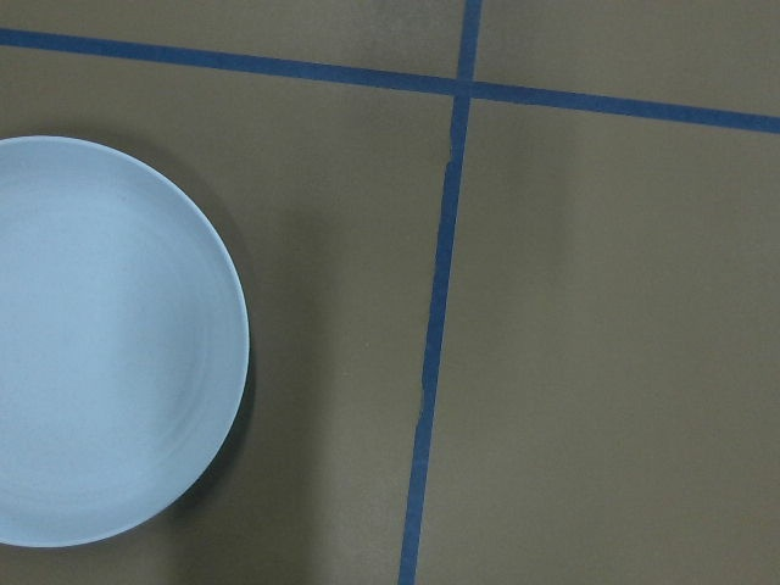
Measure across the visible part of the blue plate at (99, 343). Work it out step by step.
Real size: about 21.3 cm
Opposite edges: (124, 154), (124, 530)
Size in the image = 530 - 154 = 376 px
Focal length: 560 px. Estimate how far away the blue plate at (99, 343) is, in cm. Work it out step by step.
Distance = focal length * real size / size in the image = 560 * 21.3 / 376 = 31.7 cm
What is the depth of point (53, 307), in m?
0.334
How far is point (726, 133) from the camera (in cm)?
34.2
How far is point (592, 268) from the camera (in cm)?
34.2
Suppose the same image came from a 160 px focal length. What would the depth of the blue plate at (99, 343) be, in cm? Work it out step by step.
Distance = focal length * real size / size in the image = 160 * 21.3 / 376 = 9.1 cm
